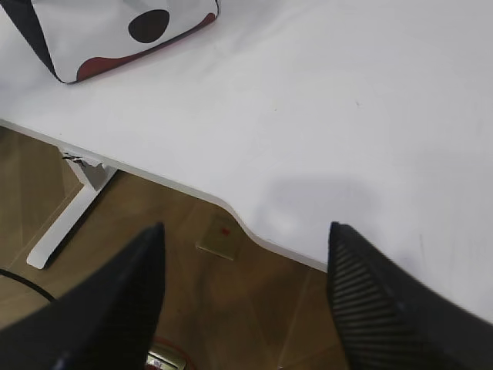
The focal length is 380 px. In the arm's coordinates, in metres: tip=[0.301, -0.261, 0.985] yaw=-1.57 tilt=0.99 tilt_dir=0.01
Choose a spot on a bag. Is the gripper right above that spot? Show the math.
Bag: at (82, 38)
Going straight down, the gripper lands at: (244, 343)
Gap right in the image ≈ -0.179 m
Gap up in the image ≈ 0.317 m
Image right, in the arm's axes = (cos(yaw), sin(yaw)) = (cos(-1.57), sin(-1.57)) = (0.001, -1.000)
Image up, in the arm's axes = (-sin(yaw), cos(yaw)) = (1.000, 0.001)
Move = gap right × image right + gap up × image up = -0.179 × (0.001, -1.000) + 0.317 × (1.000, 0.001) = (0.317, 0.179) m
Goal = tip + move = (0.301, -0.261) + (0.317, 0.179) = (0.618, -0.082) m
Distance to move = √(0.317² + 0.179²) = 0.364 m
Lined up (within 0.02 m)? 0.364 ≥ 0.02, so no
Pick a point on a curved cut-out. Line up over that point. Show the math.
Curved cut-out: at (148, 27)
Going straight down, the gripper lands at: (244, 343)
Gap right in the image ≈ -0.113 m
Gap up in the image ≈ 0.356 m
Image right, in the arm's axes = (cos(yaw), sin(yaw)) = (cos(-1.57), sin(-1.57)) = (0.001, -1.000)
Image up, in the arm's axes = (-sin(yaw), cos(yaw)) = (1.000, 0.001)
Move = gap right × image right + gap up × image up = -0.113 × (0.001, -1.000) + 0.356 × (1.000, 0.001) = (0.356, 0.113) m
Goal = tip + move = (0.301, -0.261) + (0.356, 0.113) = (0.657, -0.148) m
Distance to move = √(0.356² + 0.113²) = 0.374 m
Lined up already (within 0.02 m)? 0.374 ≥ 0.02, so no
